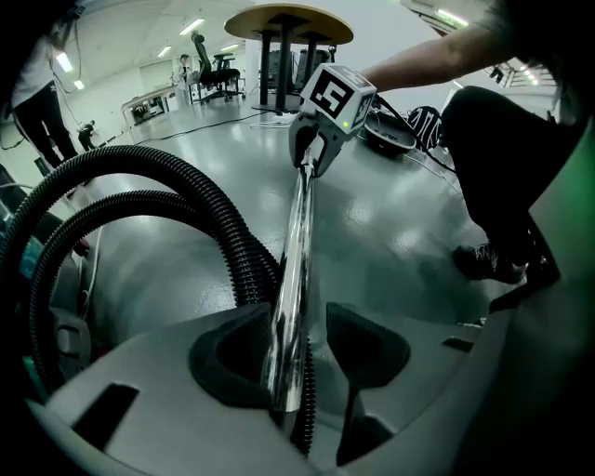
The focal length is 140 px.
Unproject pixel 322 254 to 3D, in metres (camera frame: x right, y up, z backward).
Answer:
(0.041, -0.032, -0.237)

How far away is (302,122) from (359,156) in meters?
0.378

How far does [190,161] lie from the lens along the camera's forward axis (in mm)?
376

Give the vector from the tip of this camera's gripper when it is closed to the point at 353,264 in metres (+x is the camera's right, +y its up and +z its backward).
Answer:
(0.088, 0.003, -0.122)

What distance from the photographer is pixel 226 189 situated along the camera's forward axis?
30.6 centimetres

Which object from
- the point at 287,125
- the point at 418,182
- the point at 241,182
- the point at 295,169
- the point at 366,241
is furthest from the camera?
the point at 287,125

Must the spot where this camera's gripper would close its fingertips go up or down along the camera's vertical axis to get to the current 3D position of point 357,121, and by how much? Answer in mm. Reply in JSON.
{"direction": "up", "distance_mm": 224}

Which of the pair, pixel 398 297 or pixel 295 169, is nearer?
pixel 398 297

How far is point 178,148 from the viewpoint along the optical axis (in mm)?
444

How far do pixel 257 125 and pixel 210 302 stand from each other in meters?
0.823

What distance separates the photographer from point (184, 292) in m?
0.172

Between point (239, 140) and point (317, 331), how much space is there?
65.5 centimetres

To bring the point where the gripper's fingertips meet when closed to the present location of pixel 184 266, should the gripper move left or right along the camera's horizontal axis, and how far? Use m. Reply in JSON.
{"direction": "left", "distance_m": 0.196}

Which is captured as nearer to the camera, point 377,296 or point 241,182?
point 377,296

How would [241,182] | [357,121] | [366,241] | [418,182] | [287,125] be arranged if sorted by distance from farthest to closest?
[287,125], [418,182], [241,182], [366,241], [357,121]

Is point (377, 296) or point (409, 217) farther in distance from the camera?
point (409, 217)

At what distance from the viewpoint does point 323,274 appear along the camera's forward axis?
216 mm

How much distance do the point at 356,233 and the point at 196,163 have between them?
0.512 m

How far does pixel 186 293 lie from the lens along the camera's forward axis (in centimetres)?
17.2

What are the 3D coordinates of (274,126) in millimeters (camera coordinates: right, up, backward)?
(-120, 553, -608)

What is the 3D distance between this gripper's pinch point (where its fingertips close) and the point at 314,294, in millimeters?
95

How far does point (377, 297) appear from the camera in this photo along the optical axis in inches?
7.99

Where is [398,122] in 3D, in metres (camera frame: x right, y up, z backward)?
(0.637, 0.723, -0.638)

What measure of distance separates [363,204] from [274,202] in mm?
213

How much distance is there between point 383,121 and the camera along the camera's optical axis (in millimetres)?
678

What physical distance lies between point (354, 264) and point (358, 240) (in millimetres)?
54

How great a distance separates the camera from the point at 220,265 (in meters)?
0.205
